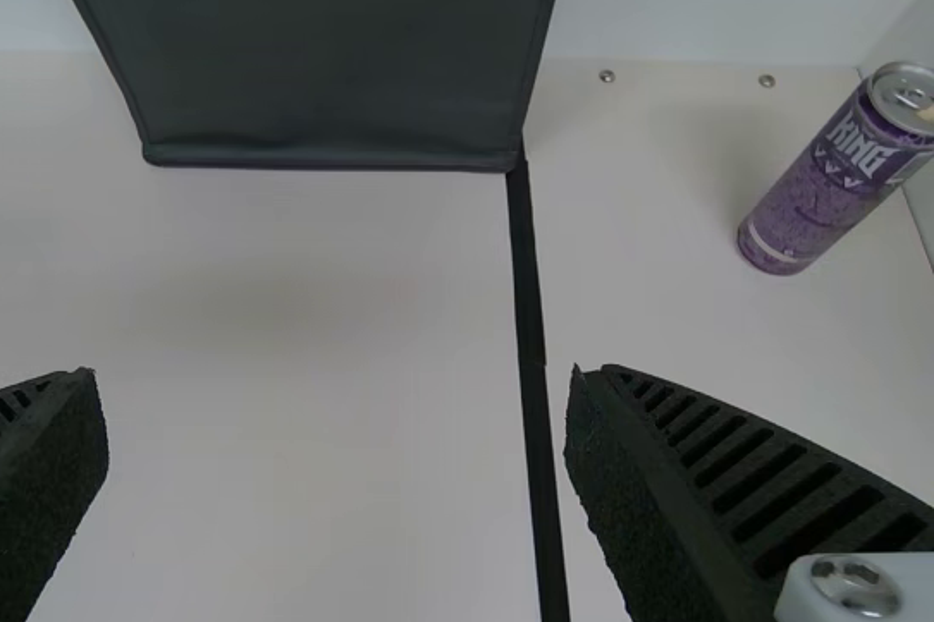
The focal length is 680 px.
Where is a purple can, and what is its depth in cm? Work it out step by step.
Pixel: (840, 172)
Endpoints: (813, 141), (881, 201)
Size in the image = √((881 − 813)² + (201 − 141)²) = 91 px
Real size ≈ 5.4 cm
Distance from the camera = focal length × real size / size in the image = 680 × 5.4 / 91 = 40.4 cm
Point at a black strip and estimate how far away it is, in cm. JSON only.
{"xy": [535, 396], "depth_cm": 46.0}
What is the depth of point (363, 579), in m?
0.408
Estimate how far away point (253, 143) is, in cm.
52.2
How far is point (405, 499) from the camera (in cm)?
42.9
